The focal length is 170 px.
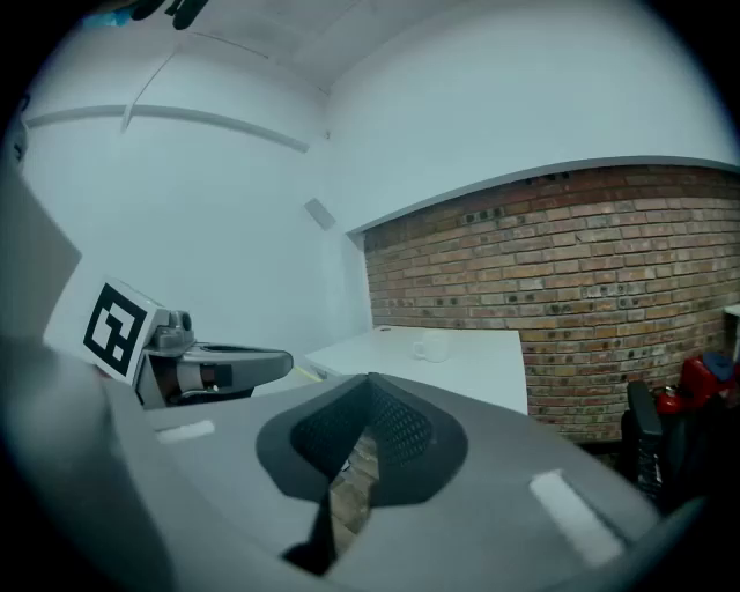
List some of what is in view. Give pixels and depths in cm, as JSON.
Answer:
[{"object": "cup", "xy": [430, 346], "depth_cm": 55.6}]

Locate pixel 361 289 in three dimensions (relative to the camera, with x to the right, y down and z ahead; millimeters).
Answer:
(-64, -27, 1218)

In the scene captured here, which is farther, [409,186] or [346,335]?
[346,335]

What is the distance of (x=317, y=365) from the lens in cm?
67.0

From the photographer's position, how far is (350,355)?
2.368 feet

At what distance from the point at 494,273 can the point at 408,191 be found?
1.951ft

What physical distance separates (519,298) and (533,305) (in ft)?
0.238

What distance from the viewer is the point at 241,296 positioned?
801mm

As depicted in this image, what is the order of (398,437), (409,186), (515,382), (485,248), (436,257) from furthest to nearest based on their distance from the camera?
(436,257), (409,186), (485,248), (515,382), (398,437)

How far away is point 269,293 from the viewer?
0.913 meters

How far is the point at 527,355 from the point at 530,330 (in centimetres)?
12.7

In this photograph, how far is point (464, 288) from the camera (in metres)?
0.836

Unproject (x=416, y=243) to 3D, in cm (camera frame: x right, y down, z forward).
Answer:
(27.3, -29.5, 99.0)

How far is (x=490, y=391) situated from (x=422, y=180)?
907 mm

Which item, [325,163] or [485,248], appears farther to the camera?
[325,163]

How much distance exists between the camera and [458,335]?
776 mm

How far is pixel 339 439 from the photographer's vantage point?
76mm

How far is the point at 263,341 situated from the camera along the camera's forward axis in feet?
2.832
